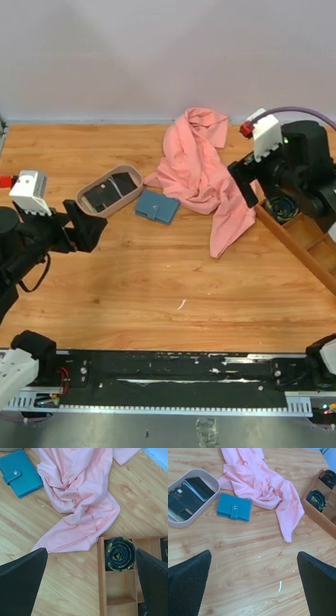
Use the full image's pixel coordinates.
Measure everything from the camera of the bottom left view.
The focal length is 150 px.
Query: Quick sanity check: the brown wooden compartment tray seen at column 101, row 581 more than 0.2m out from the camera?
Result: yes
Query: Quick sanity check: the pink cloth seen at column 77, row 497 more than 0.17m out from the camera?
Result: yes
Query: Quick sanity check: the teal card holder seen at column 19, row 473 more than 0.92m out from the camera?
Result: no
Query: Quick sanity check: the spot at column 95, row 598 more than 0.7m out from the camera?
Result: no
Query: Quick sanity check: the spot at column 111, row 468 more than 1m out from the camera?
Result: no
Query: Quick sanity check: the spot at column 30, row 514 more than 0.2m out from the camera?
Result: yes
